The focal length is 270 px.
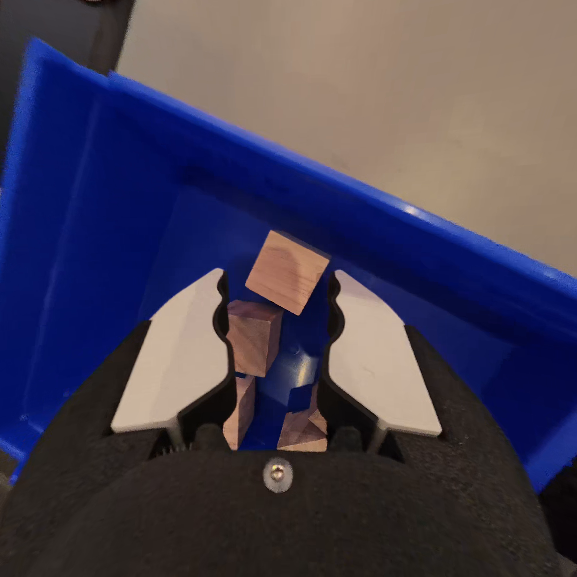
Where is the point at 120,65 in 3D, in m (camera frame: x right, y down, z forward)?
(-0.125, -0.165, 0.193)

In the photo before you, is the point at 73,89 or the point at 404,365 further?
the point at 73,89

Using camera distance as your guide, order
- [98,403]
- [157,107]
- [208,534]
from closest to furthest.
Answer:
[208,534], [98,403], [157,107]

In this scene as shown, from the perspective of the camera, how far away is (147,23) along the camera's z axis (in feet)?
0.60

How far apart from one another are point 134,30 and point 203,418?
263mm

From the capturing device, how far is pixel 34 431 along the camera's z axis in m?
0.16

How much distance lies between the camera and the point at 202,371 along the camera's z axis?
73 mm

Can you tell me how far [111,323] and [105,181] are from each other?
0.370 ft

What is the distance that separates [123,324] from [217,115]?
0.18 metres

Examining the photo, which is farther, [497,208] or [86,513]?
[497,208]

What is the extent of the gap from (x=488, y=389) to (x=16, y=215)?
0.28 m

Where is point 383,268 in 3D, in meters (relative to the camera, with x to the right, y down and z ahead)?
(0.065, -0.014, 0.184)

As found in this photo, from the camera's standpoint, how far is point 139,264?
0.667 feet

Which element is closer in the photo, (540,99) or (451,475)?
(451,475)

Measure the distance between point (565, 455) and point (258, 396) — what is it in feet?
0.60

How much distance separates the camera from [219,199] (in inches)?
7.72

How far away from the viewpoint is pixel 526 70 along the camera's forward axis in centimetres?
15.3

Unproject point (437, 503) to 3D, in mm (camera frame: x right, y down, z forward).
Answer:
(26, 37, 47)

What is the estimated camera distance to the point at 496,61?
155mm

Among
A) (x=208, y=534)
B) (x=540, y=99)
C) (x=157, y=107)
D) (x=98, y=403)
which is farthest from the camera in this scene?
(x=540, y=99)

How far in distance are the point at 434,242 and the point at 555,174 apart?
0.13 metres

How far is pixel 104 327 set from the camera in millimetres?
203

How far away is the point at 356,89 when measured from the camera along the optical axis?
6.67 inches
